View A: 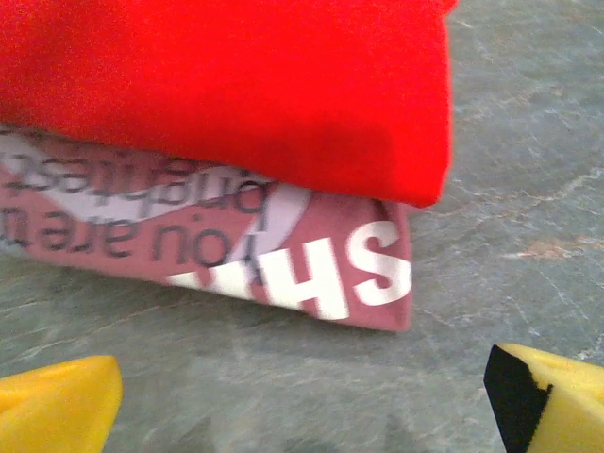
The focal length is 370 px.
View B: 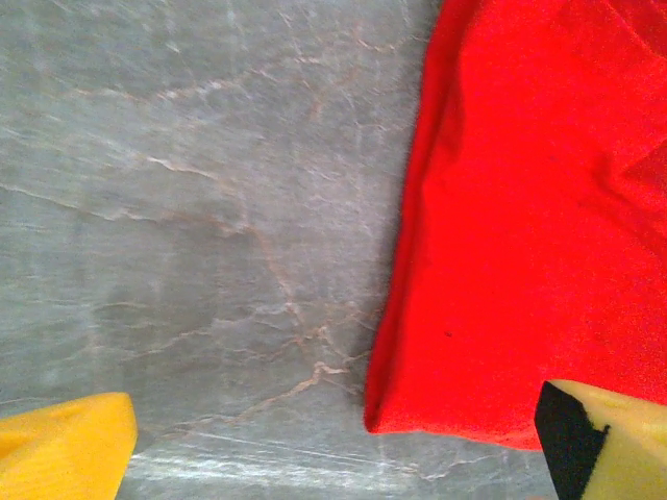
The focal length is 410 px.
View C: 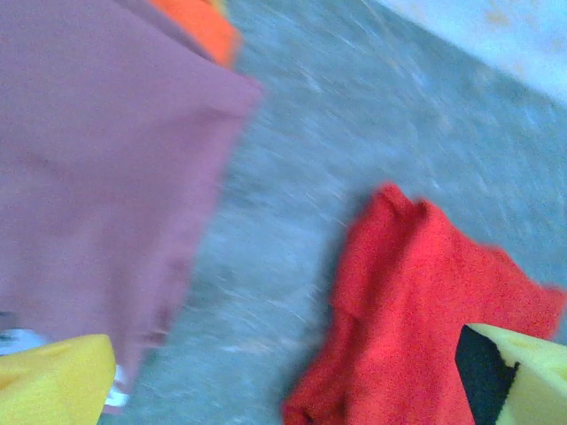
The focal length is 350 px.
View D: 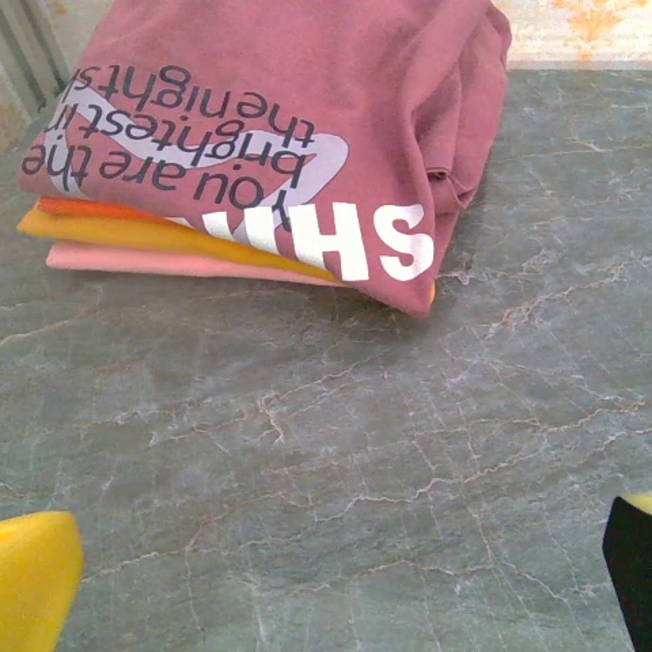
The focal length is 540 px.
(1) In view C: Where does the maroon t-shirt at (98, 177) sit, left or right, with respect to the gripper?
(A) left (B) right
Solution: (A)
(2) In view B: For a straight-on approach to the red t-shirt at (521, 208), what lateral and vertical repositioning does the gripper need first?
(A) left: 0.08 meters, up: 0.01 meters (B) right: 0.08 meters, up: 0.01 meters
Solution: (B)
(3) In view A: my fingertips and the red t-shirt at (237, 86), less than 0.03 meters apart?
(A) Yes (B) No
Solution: (B)
